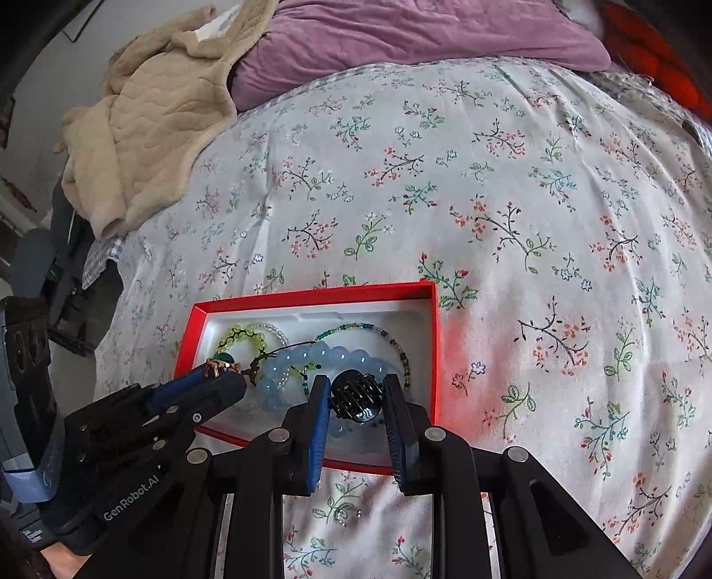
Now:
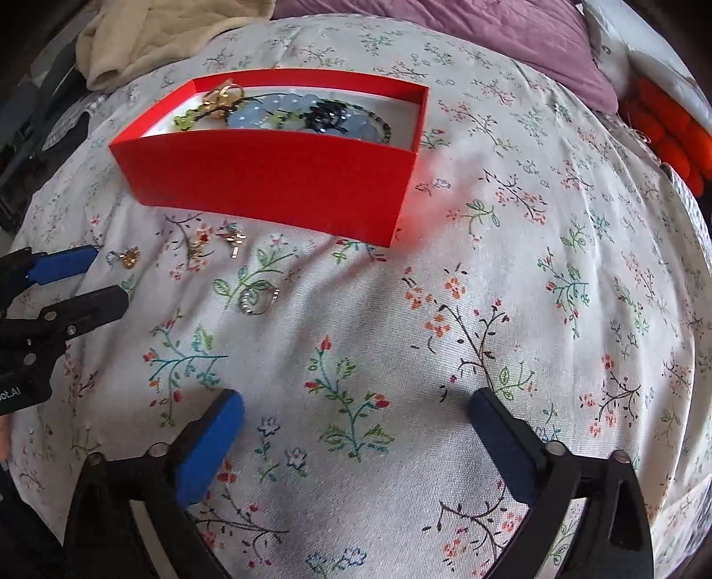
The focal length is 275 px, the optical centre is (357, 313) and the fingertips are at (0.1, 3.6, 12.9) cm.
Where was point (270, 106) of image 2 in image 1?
[286, 362]
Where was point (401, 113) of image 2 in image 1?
[414, 322]
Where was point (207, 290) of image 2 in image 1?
[310, 516]
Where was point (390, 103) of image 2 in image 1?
[400, 311]
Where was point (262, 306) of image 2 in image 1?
[351, 519]
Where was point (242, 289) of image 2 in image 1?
[334, 511]
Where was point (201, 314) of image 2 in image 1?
[311, 530]
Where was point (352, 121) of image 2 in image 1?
[370, 373]
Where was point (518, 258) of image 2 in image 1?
[553, 433]
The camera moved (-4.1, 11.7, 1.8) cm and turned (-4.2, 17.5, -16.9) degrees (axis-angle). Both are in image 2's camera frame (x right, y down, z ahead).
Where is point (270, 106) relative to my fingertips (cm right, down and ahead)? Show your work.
In image 1: (286, 362)
Lens distortion: too large to triangulate
Estimated depth ≈ 11.9 cm
Right of the camera ≈ -5.0 cm
Down from the camera ≈ -11.9 cm
From the fingertips = (right, down, depth) - fingertips = (-5.0, -11.9, 11.9) - (0.1, 3.6, 12.9) = (-5.1, -15.5, -1.0) cm
Would closing now pinch that exact spot? no
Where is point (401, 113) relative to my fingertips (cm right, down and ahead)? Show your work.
In image 1: (414, 322)
Lens distortion: too large to triangulate
Estimated depth ≈ 12.7 cm
Right of the camera ≈ 2.6 cm
Down from the camera ≈ -11.6 cm
From the fingertips = (right, down, depth) - fingertips = (2.6, -11.6, 12.7) - (0.1, 3.6, 12.9) = (2.5, -15.2, -0.2) cm
Would closing now pinch that exact spot? no
